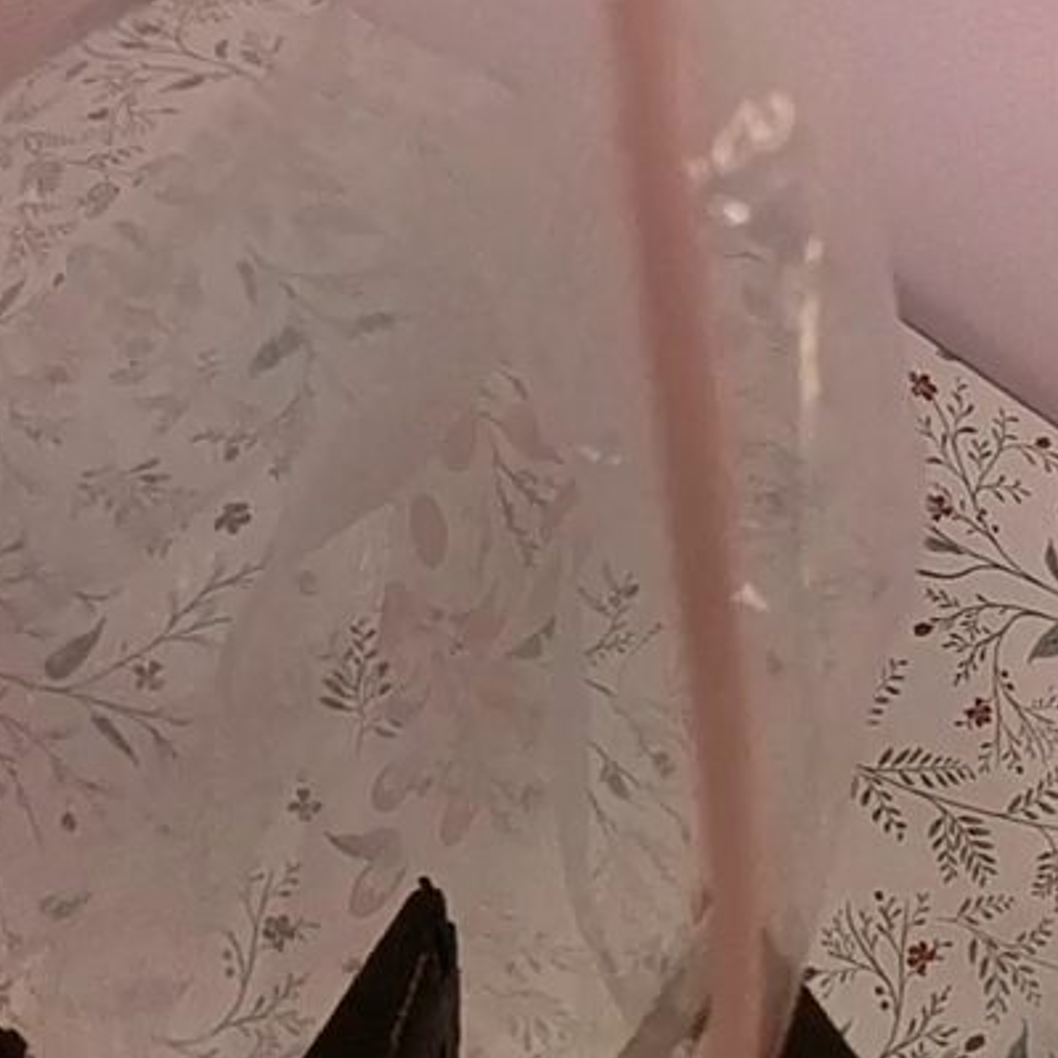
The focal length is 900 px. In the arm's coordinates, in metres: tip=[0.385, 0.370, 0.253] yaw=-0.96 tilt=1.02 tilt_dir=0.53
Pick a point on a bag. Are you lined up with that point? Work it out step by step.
Bag: at (539, 356)
Going straight down, the gripper lands at: (486, 959)
Error right in the image ≈ 0.021 m
Error up in the image ≈ 0.274 m
Image right, in the arm's axes = (cos(yaw), sin(yaw)) = (cos(-0.96), sin(-0.96)) = (0.574, -0.819)
Image up, in the arm's axes = (-sin(yaw), cos(yaw)) = (0.819, 0.574)
Move = error right × image right + error up × image up = 0.021 × (0.574, -0.819) + 0.274 × (0.819, 0.574) = (0.236, 0.140) m
Target = tip + move = (0.385, 0.370) + (0.236, 0.140) = (0.621, 0.510) m
Distance to move = √(0.236² + 0.140²) = 0.274 m
Lined up (within 0.02 m)? 0.274 ≥ 0.02, so no
